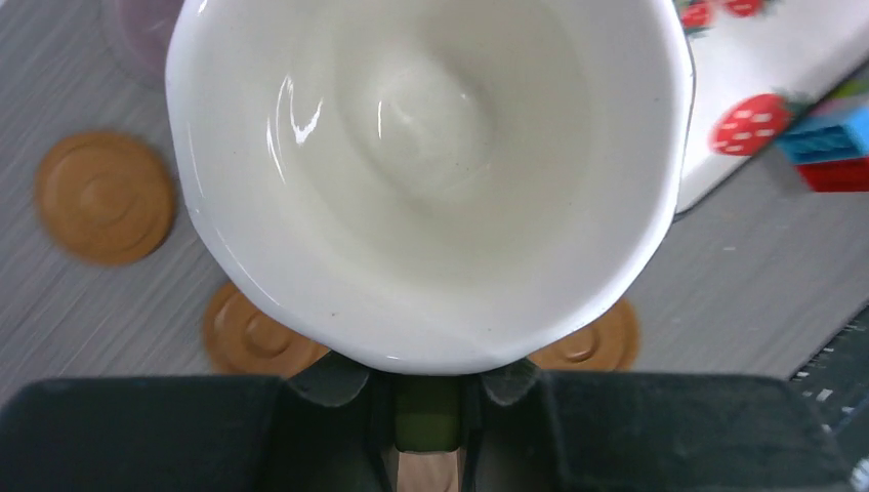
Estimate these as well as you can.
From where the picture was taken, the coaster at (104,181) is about 35.9 cm away.
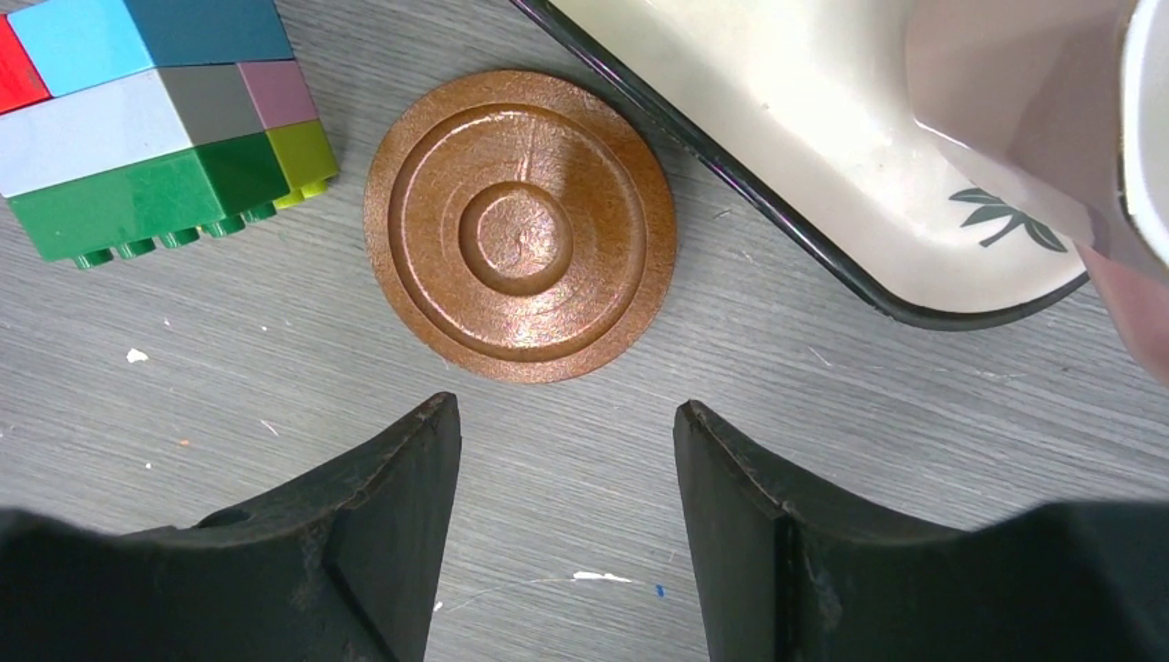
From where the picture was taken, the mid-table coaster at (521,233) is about 20.9 cm away.
